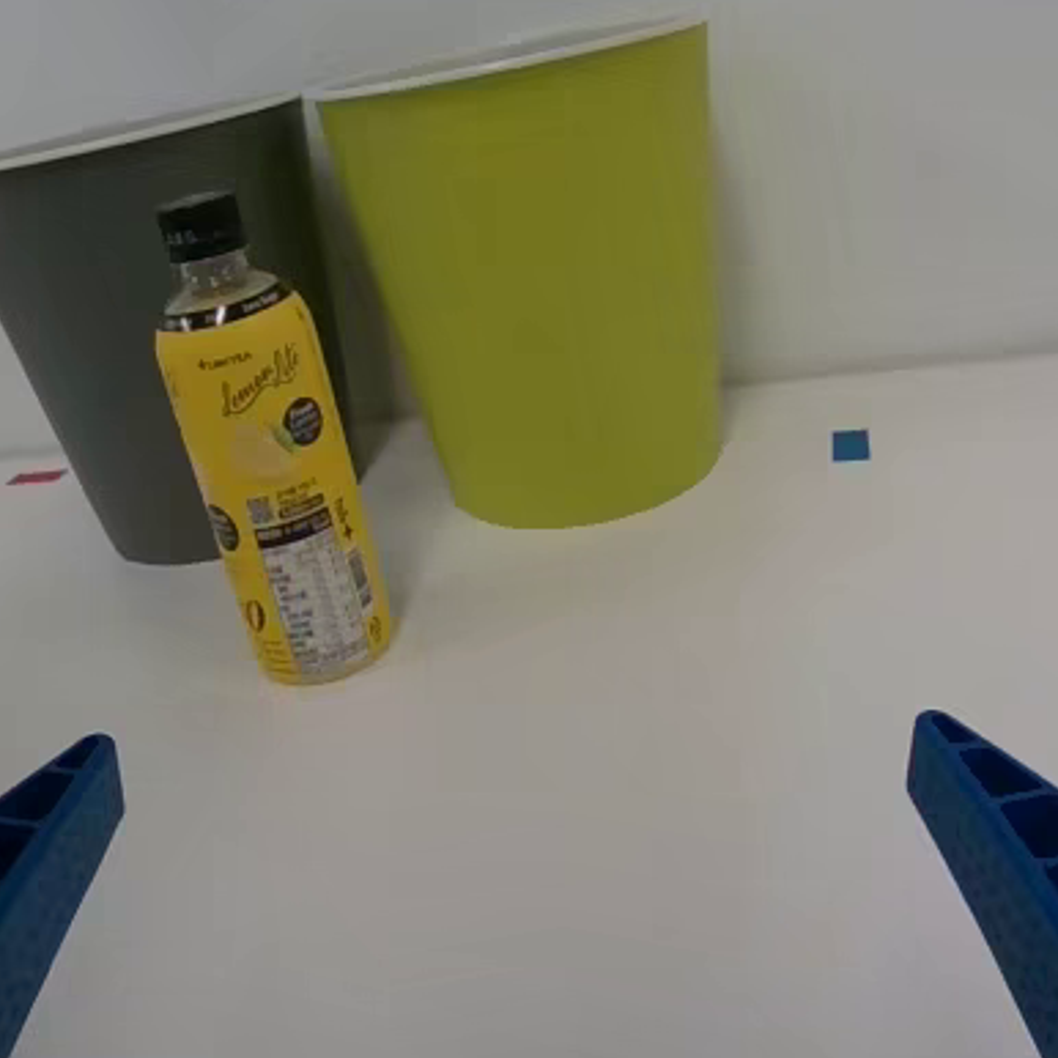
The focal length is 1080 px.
Operator: Imagine arms parked at each side of the frame. Which arm, left or right, would need to stretch less to reach the yellow bottle near <248, 382>?
Robot: Left
Operator: Dragging the yellow bottle near <248, 382> to the right in the image: away from the centre or toward the centre?
Robot: Toward the centre
